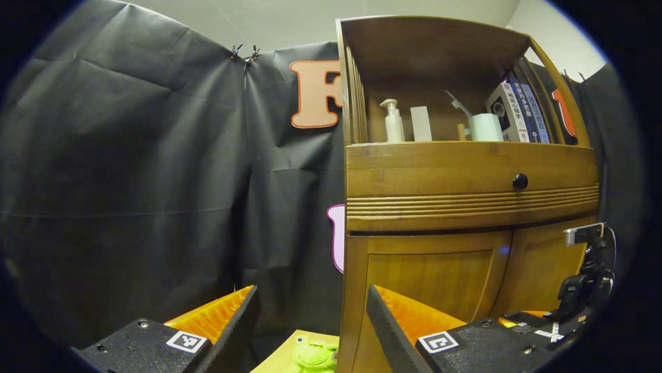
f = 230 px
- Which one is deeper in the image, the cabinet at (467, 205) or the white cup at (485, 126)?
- the white cup
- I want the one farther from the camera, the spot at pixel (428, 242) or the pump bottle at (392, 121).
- the pump bottle at (392, 121)
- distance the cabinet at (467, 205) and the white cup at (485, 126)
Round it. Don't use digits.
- twenty-seven centimetres
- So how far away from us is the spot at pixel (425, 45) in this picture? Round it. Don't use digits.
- forty-seven centimetres
